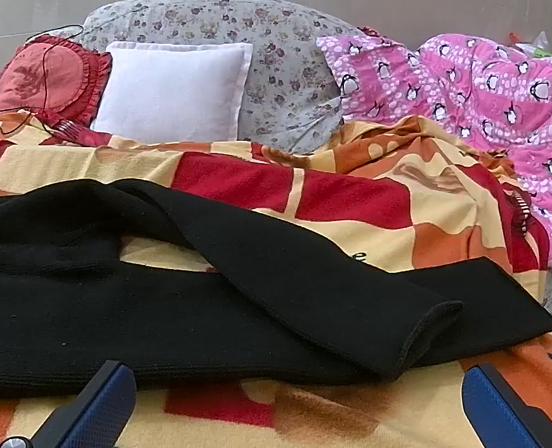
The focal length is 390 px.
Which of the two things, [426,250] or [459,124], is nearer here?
[426,250]

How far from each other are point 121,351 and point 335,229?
0.794 ft

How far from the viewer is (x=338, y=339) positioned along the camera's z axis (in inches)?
7.87

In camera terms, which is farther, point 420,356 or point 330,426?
point 420,356

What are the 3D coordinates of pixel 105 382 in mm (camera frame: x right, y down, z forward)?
(-45, 40, 89)

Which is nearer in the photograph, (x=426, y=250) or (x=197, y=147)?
(x=426, y=250)

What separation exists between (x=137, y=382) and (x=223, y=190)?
23.9cm

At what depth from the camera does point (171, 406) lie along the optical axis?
0.17 metres

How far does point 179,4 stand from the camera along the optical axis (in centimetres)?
98.9

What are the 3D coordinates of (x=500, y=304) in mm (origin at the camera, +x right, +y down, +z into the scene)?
(163, 57, 246)

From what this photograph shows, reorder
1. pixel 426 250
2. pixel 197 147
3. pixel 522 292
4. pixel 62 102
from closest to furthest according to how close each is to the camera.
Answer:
pixel 522 292 < pixel 426 250 < pixel 197 147 < pixel 62 102

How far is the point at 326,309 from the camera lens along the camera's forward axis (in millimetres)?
224

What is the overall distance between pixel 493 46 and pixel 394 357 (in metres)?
1.23

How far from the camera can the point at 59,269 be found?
24.0 cm

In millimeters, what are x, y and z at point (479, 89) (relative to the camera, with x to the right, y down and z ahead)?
(580, -402, 974)

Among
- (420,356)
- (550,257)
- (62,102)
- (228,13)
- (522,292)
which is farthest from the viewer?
(228,13)

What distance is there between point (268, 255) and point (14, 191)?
1.006 ft

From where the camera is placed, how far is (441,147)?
75.7cm

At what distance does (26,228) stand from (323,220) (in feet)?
0.90

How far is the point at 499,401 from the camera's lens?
0.260 ft

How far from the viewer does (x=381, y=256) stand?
1.104ft

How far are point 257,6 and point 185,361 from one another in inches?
42.55

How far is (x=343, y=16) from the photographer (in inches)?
50.31
